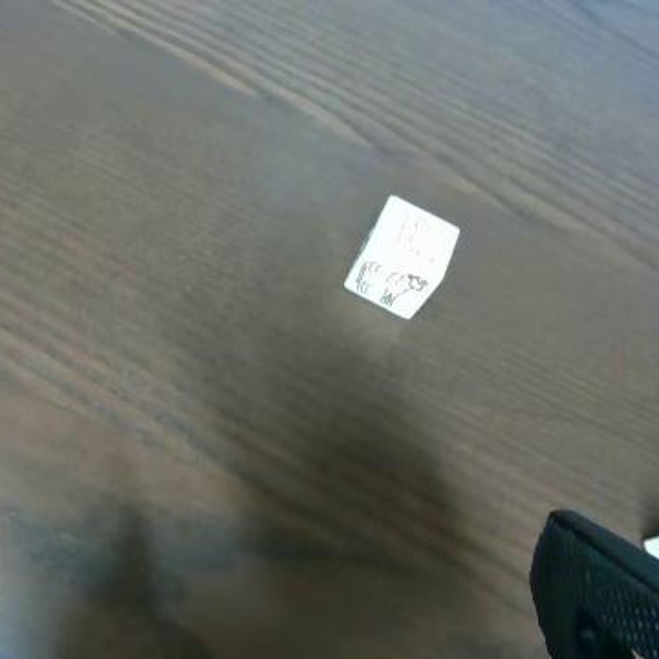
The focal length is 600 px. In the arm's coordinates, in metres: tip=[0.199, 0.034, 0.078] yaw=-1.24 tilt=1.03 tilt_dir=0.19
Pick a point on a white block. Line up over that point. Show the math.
White block: pixel (405, 255)
Spot straight below the gripper: (183, 608)
Gap right in the image: about 0.069 m
Gap up in the image: about 0.118 m
Image right, in the arm's axes = (cos(yaw), sin(yaw)) = (cos(-1.24), sin(-1.24)) = (0.325, -0.946)
Image up, in the arm's axes = (-sin(yaw), cos(yaw)) = (0.946, 0.325)
Move = gap right * image right + gap up * image up = 0.069 * (0.325, -0.946) + 0.118 * (0.946, 0.325) = (0.134, -0.027) m
New position = tip + move = (0.199, 0.034) + (0.134, -0.027) = (0.333, 0.007) m
Distance to move = sqrt(0.134^2 + (-0.027)^2) = 0.137 m
Lined up to begin with (within 0.02 m)? 0.137 >= 0.02, so no
